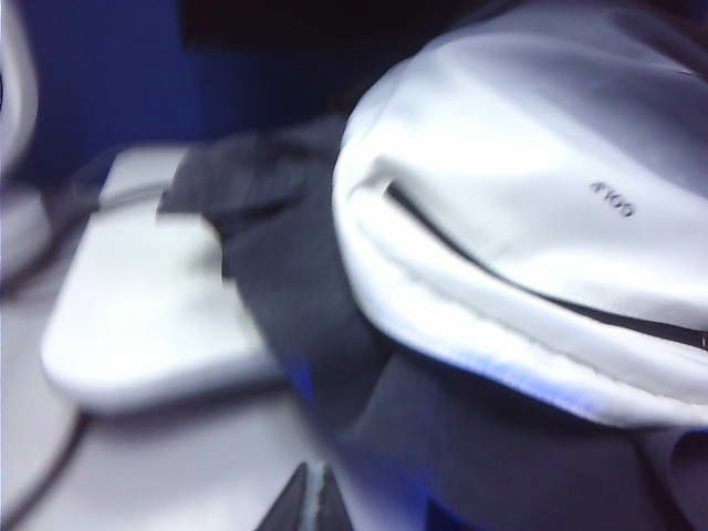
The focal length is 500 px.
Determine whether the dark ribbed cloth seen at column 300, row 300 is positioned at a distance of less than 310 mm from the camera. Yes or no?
yes

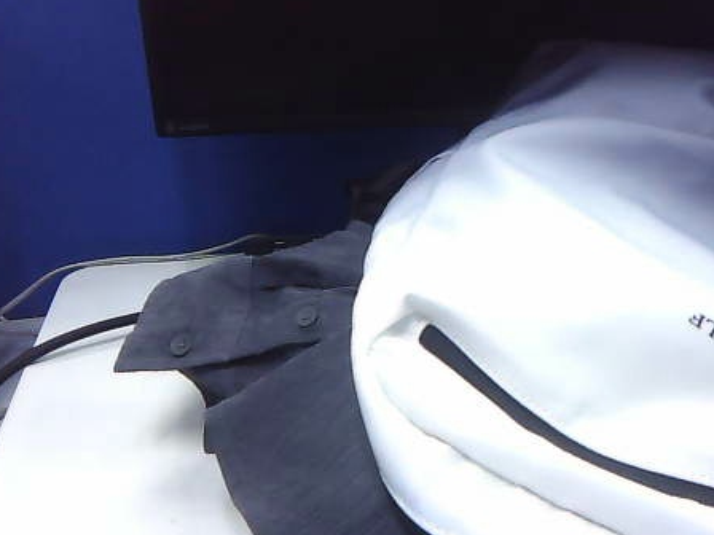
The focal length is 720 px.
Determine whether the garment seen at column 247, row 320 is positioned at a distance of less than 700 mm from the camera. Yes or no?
yes

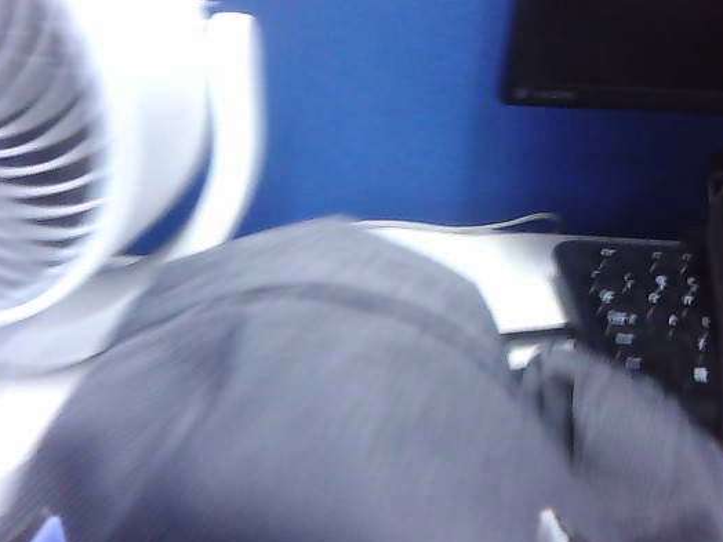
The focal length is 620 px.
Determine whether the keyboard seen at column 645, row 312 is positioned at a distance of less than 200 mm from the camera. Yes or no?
no

